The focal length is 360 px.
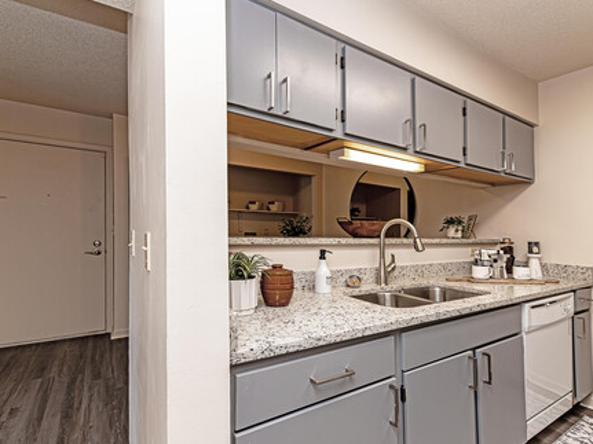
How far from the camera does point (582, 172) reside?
2.27 meters

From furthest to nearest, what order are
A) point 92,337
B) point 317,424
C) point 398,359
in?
1. point 92,337
2. point 398,359
3. point 317,424

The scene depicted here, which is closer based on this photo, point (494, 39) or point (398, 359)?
point (398, 359)

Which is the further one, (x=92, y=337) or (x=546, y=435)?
(x=92, y=337)

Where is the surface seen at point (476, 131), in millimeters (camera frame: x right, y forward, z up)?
(1132, 2150, 560)

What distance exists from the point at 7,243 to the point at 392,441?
3984mm

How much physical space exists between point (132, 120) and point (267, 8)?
31.6 inches

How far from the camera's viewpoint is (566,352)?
1937 mm

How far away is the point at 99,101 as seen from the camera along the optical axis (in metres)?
3.61

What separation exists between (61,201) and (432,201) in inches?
144

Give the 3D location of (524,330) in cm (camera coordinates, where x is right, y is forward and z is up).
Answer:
(116, 167, -55)

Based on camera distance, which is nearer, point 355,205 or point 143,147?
point 143,147

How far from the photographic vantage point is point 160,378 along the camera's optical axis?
2.77 feet

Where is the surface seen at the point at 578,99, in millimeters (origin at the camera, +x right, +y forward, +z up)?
(1958, 2328, 843)

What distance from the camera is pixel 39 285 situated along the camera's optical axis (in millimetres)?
3802

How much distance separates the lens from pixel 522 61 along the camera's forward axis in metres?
2.28

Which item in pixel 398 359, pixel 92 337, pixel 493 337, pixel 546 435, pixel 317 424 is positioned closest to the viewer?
pixel 317 424

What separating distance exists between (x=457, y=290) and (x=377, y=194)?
0.99 metres

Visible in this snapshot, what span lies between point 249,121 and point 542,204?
7.45 feet

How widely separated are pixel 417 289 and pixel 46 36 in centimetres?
281

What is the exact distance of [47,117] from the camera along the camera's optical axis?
152 inches

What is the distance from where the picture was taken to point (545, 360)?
1.79 meters

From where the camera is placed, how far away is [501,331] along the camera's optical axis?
155 centimetres
